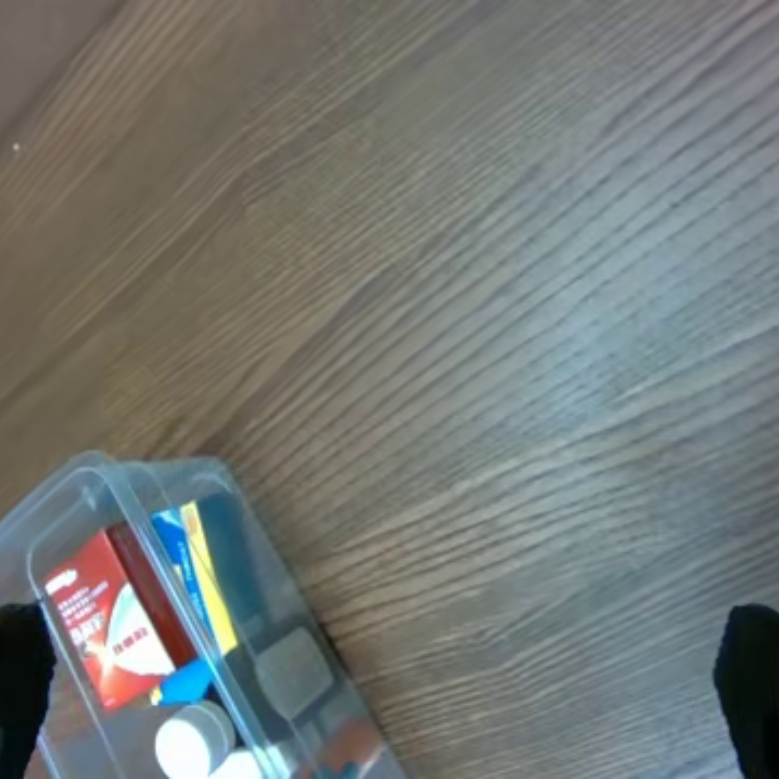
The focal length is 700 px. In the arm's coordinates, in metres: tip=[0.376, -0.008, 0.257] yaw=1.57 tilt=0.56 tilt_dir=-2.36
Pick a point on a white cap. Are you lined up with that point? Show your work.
White cap: pixel (195, 738)
Where the gripper would land: (601, 436)
Gap right in the picture ≈ -0.155 m
Gap up in the picture ≈ -0.128 m
Picture right, in the arm's axes = (cos(yaw), sin(yaw)) = (cos(1.57), sin(1.57)) = (0.001, 1.000)
Picture up, in the arm's axes = (-sin(yaw), cos(yaw)) = (-1.000, 0.001)
Move = gap right * picture right + gap up * picture up = -0.155 * (0.001, 1.000) + (-0.128) * (-1.000, 0.001) = (0.128, -0.155) m
New position = tip + move = (0.376, -0.008) + (0.128, -0.155) = (0.504, -0.163) m
Distance to move = sqrt(0.128^2 + (-0.155)^2) = 0.201 m
Lined up (within 0.02 m)? 0.201 >= 0.02, so no
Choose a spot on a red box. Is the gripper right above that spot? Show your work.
Red box: pixel (128, 637)
Where the gripper would land: (601, 436)
Gap right in the picture ≈ -0.238 m
Gap up in the picture ≈ -0.115 m
Picture right, in the arm's axes = (cos(yaw), sin(yaw)) = (cos(1.57), sin(1.57)) = (0.001, 1.000)
Picture up, in the arm's axes = (-sin(yaw), cos(yaw)) = (-1.000, 0.001)
Move = gap right * picture right + gap up * picture up = -0.238 * (0.001, 1.000) + (-0.115) * (-1.000, 0.001) = (0.115, -0.238) m
New position = tip + move = (0.376, -0.008) + (0.115, -0.238) = (0.491, -0.246) m
Distance to move = sqrt(0.115^2 + (-0.238)^2) = 0.264 m
Lined up (within 0.02 m)? 0.264 >= 0.02, so no
